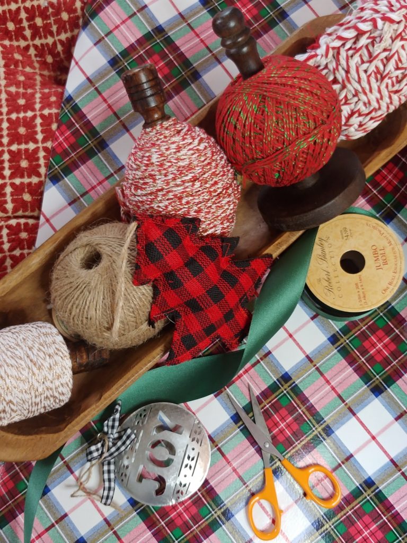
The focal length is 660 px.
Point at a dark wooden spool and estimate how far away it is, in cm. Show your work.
Location: (310, 189)
Edges: (222, 10), (326, 220)
Size in pixels = sqrt((326 - 222)^2 + (220 - 10)^2) = 234 px
Real size: about 17.2 cm
Distance = focal length * real size / size in pixels = 660 * 17.2 / 234 = 48.5 cm
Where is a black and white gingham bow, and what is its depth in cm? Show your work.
Location: (110, 452)
Edges: (103, 502), (118, 400)
Size in pixels = sqrt((118 - 103)^2 + (502 - 400)^2) = 103 px
Real size: about 8.6 cm
Distance = focal length * real size / size in pixels = 660 * 8.6 / 103 = 55.1 cm
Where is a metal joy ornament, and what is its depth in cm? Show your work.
Location: (163, 455)
Edges: (151, 505), (176, 404)
Size in pixels = sqrt((176 - 151)^2 + (505 - 404)^2) = 104 px
Real size: about 8.6 cm
Distance = focal length * real size / size in pixels = 660 * 8.6 / 104 = 54.6 cm
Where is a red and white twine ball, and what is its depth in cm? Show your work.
Location: (180, 177)
Edges: (132, 151), (236, 207)
Size in pixels = sqrt((236 - 132)^2 + (207 - 151)^2) = 118 px
Real size: about 8.2 cm
Distance = focal length * real size / size in pixels = 660 * 8.2 / 118 = 45.9 cm
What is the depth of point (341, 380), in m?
0.566
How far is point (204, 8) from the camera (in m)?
0.579
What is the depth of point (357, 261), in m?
0.540
